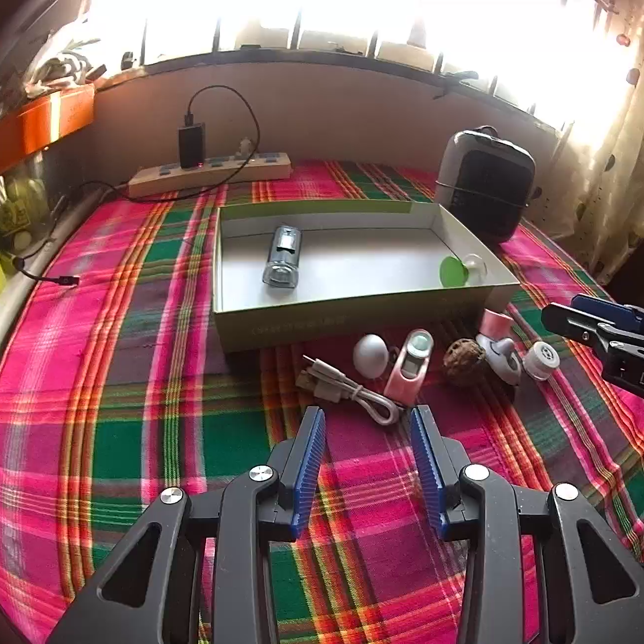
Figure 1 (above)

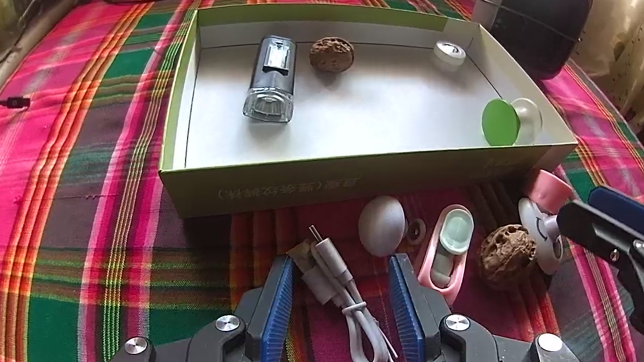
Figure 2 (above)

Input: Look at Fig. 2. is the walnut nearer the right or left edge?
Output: right
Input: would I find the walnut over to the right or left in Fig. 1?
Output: right
